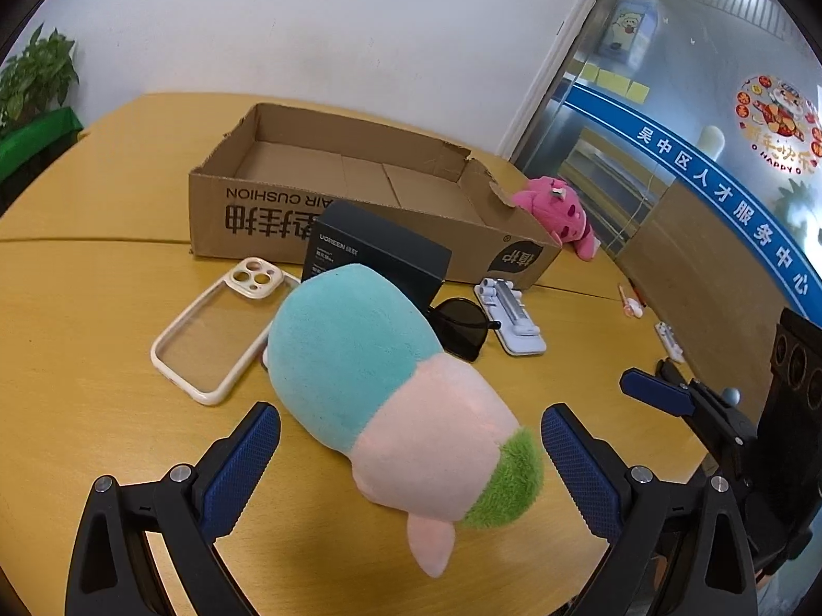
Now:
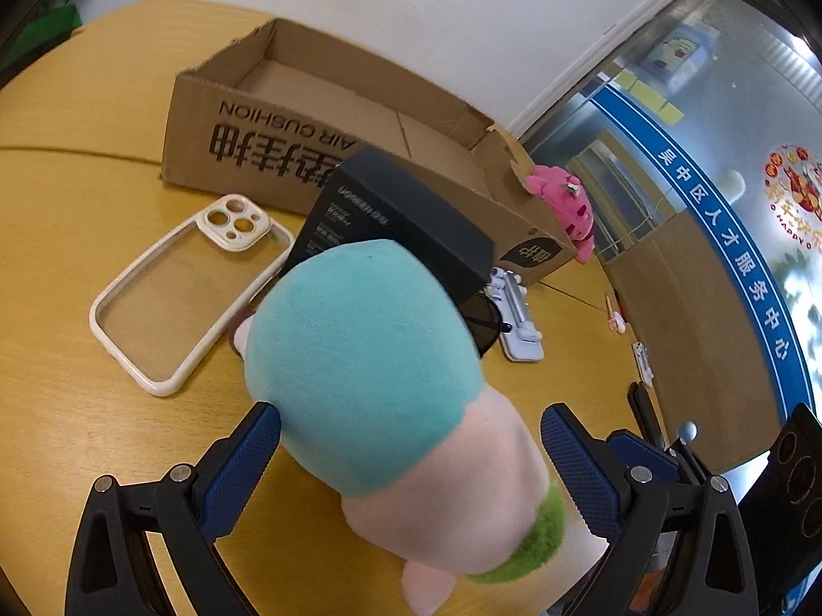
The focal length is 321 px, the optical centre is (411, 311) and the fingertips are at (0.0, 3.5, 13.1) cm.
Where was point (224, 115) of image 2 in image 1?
[231, 198]
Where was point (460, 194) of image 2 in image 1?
[429, 221]
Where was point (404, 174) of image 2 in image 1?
[368, 216]
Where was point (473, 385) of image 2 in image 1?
[421, 351]
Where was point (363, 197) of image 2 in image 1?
[337, 238]
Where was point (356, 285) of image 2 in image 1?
[329, 293]
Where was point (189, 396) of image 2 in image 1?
[232, 403]
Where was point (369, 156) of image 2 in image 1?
[339, 207]
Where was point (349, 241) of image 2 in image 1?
[328, 270]
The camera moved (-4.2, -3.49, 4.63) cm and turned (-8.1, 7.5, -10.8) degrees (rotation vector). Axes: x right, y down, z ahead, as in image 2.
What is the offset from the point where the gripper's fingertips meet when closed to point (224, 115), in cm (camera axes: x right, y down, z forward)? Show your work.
Match in image 1: (231, 198)
Lens distortion: too large to triangulate
Depth by eye: about 15.2 cm
Right of the camera: about -12.0 cm
Down from the camera: about -12.7 cm
From the fingertips = (right, down, depth) - fingertips = (-12.0, -12.7, 15.2) - (0.0, 3.5, 13.1) = (-12.0, -16.2, 2.1) cm
Would closing now pinch that exact spot? no
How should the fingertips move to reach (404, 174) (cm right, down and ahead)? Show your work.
Match in image 1: (368, 216)
Lens distortion: small
With the camera's turn undone = (368, 216) rotated by (8.1, -7.5, 10.8) degrees = (346, 150)
Parallax in x = 346 - 404 = -58 px
Pixels from centre = 346 - 411 = -65 px
Depth = (focal length * move right - pixels from centre * move ahead) / parallax = (321 * (-4.2) - (-65) * 4.63) / (-58) = (-1348.2 - (-300.95)) / (-58) = -1047.25 / (-58) = 18.1 cm
Right of the camera: about -0.4 cm
Down from the camera: about -8.3 cm
From the fingertips = (right, down, depth) - fingertips = (-0.4, -8.3, 18.1) - (0.0, 3.5, 13.1) = (-0.4, -11.8, 5.0) cm
Would closing now pinch that exact spot? no
